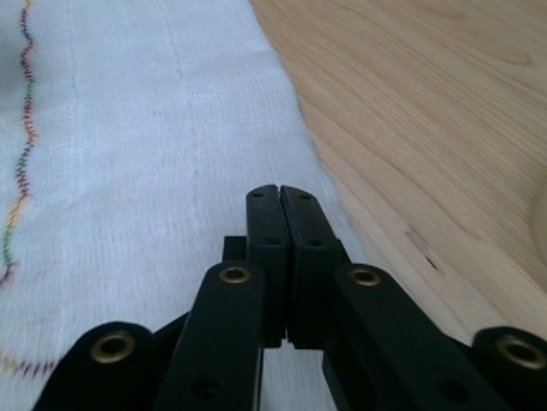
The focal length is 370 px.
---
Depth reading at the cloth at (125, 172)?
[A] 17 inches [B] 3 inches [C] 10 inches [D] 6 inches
[D]
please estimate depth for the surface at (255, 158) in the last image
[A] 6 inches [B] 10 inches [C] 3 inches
[A]
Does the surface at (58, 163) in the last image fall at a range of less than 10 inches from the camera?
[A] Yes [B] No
[A]
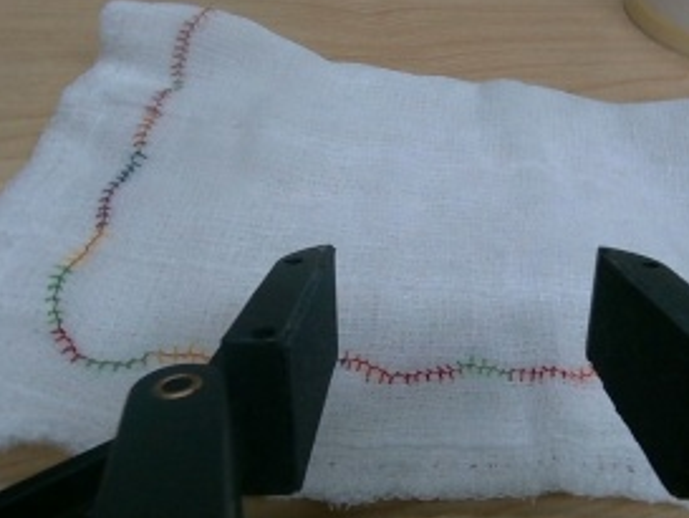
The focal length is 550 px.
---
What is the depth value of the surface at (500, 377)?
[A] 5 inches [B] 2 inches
[A]
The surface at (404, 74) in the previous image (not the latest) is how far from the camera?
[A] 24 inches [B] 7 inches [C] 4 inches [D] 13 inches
[B]
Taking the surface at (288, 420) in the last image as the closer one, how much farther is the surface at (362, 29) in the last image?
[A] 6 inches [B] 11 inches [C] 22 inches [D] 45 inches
[A]
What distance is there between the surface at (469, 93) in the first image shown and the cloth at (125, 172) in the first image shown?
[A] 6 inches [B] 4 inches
[A]
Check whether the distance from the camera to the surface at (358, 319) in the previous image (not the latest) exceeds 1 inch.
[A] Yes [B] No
[A]
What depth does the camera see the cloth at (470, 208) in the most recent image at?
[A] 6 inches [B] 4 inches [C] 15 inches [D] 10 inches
[A]
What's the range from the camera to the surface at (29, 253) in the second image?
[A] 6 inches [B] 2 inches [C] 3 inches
[A]
